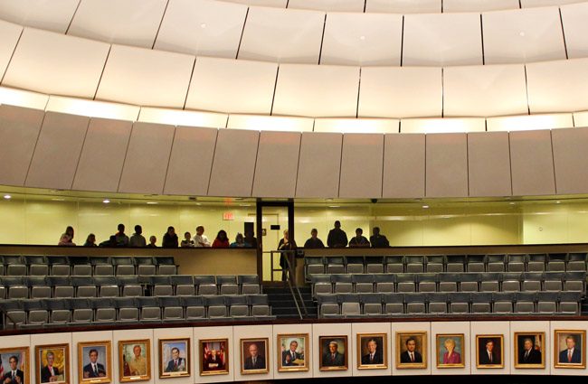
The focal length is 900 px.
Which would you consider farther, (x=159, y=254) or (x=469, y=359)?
(x=159, y=254)

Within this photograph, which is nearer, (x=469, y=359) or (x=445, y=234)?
(x=469, y=359)

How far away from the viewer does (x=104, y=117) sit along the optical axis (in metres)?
23.0

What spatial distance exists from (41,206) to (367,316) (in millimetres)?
8622

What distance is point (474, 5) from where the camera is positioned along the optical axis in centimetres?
2458

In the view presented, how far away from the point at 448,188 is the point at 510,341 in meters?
5.31

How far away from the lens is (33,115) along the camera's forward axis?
2111 cm

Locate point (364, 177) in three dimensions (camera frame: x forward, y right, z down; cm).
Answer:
(2436, 189, -39)

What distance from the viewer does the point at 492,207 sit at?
83.3 ft

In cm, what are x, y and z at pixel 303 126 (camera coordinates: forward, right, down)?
(2569, 27, -188)

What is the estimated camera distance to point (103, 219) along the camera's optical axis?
926 inches

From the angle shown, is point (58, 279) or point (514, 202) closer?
point (58, 279)

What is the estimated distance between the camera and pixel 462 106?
84.4ft

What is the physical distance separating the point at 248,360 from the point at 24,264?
573 cm

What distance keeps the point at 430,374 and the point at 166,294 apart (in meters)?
6.29

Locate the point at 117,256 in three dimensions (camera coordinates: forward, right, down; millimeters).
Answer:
(23172, -4542, 1650)

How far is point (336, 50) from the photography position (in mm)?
25000

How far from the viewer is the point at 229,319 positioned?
20359 millimetres

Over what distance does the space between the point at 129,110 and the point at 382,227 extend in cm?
770

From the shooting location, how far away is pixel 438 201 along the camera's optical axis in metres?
25.4

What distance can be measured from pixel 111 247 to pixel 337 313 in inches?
250
